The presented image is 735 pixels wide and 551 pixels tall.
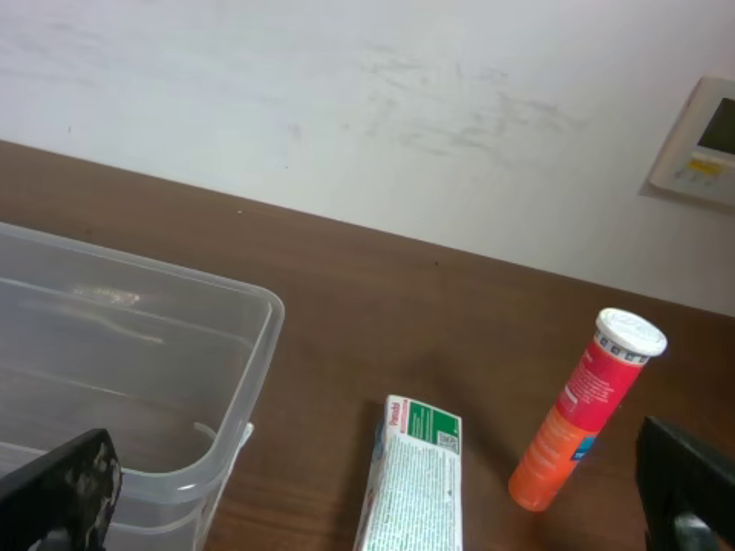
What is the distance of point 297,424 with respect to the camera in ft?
1.07

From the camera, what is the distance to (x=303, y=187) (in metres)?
0.61

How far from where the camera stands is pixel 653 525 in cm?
8.4

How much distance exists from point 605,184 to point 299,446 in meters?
0.48

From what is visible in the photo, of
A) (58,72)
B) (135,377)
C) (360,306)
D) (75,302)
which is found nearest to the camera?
(75,302)

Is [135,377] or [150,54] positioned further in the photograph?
[150,54]

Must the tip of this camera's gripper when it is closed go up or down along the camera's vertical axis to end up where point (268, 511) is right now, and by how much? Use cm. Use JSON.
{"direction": "down", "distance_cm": 9.3}

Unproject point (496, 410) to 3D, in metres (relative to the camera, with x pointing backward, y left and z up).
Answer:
(-0.387, -0.100, -0.105)

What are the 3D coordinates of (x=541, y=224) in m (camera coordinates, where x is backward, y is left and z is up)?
(-0.620, -0.215, 0.064)

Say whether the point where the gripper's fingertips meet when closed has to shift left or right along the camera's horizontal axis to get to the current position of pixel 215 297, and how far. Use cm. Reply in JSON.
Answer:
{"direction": "left", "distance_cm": 7.9}

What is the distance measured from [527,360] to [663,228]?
11.82 inches

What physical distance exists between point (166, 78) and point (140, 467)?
448 mm

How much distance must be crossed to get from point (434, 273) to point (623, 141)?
0.26 m

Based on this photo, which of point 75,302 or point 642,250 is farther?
point 642,250

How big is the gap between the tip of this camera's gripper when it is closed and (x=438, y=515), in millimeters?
188

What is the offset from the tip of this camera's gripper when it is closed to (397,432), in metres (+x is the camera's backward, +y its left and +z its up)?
(-0.204, -0.020, -0.060)

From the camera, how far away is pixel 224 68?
1.797ft

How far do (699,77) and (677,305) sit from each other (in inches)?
11.53

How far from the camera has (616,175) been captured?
586 mm

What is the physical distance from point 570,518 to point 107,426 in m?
0.29

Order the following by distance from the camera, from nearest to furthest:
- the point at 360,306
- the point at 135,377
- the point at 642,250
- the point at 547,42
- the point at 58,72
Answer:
the point at 135,377, the point at 360,306, the point at 547,42, the point at 58,72, the point at 642,250

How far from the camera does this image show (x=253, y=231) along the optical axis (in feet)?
1.79

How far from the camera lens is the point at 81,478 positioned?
7.7cm

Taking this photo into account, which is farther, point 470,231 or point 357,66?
point 470,231

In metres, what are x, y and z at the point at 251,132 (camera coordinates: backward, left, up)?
(-0.581, 0.136, 0.169)

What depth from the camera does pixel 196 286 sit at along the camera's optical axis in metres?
0.26

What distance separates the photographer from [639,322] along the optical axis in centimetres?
26.3
